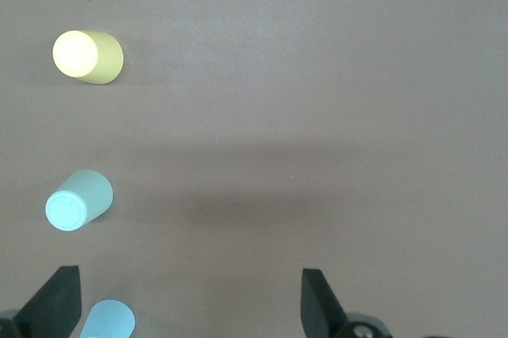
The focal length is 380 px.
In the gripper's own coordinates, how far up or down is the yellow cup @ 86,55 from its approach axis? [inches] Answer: 5 up
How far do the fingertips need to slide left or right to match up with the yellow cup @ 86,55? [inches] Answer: 6 left
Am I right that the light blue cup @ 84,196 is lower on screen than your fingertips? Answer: no
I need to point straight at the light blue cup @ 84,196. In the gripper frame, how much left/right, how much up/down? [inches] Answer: 7 left; 2 down
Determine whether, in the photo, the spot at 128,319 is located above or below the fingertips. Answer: below
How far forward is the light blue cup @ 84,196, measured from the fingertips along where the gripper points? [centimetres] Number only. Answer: 33
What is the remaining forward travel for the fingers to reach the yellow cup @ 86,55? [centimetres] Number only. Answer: 31
